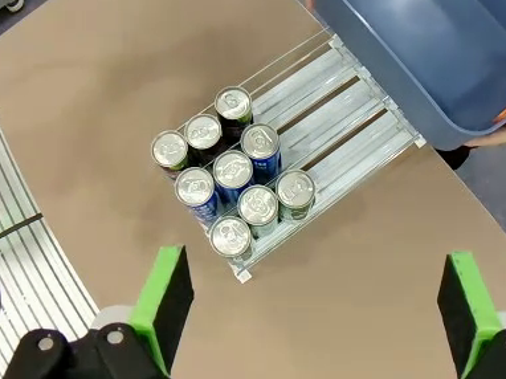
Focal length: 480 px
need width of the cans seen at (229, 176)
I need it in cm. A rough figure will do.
5 centimeters.
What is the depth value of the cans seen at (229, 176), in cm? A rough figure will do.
61 centimeters.
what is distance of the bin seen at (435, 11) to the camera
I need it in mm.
625 millimeters.
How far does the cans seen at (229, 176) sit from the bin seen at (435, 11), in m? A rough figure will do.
0.35 meters.
